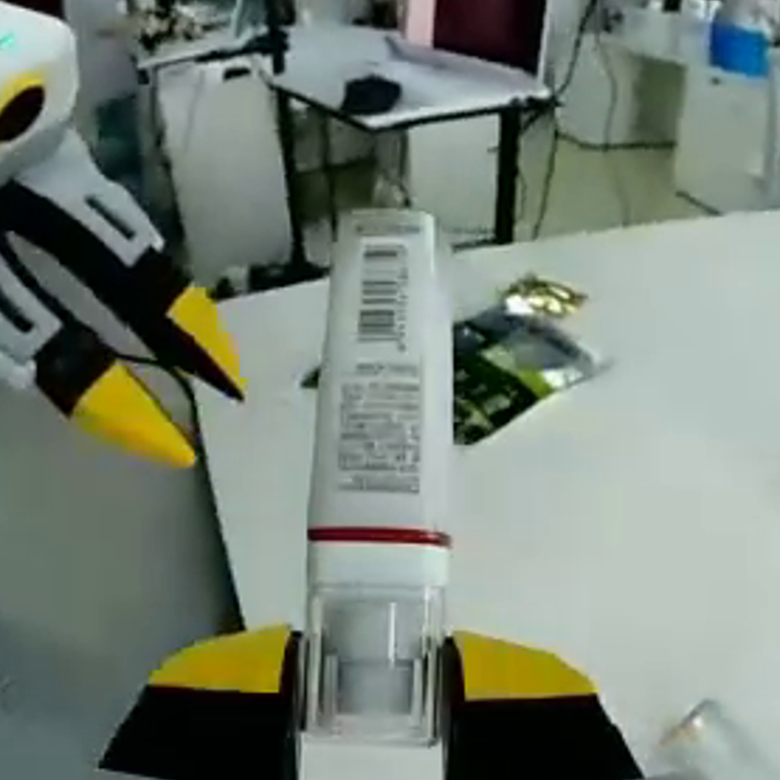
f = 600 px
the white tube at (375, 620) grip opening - 27 mm.
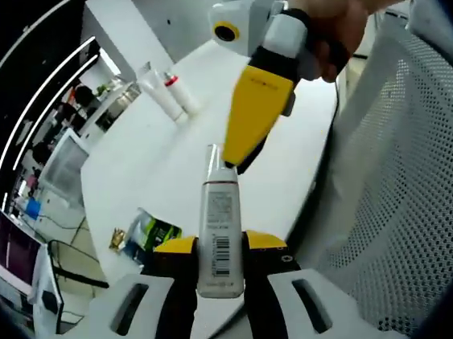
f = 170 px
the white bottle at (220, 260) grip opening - 25 mm.
